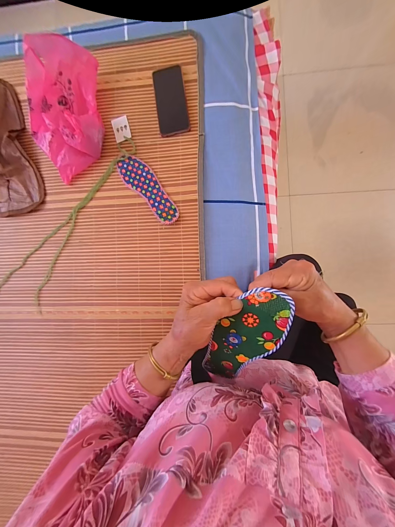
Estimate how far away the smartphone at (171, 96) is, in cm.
52.2
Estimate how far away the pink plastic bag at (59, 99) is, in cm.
50.8
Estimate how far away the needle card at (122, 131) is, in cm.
54.1
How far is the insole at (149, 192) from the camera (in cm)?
52.1
